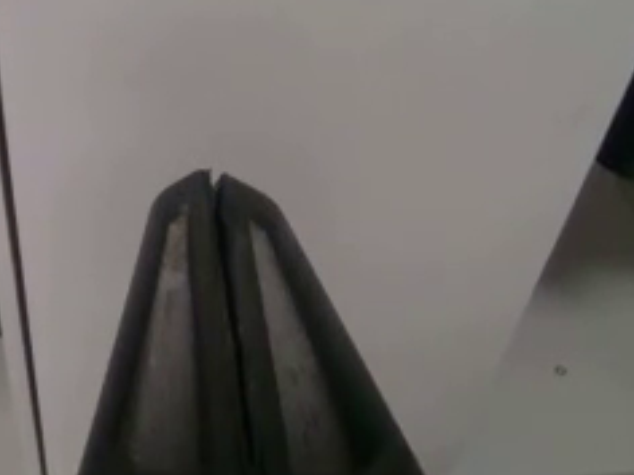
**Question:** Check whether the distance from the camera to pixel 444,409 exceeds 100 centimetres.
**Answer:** no

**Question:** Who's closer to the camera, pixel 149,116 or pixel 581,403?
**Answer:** pixel 149,116

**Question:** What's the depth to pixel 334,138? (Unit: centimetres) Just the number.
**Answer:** 34.4

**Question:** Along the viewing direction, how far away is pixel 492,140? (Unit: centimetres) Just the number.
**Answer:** 36.8

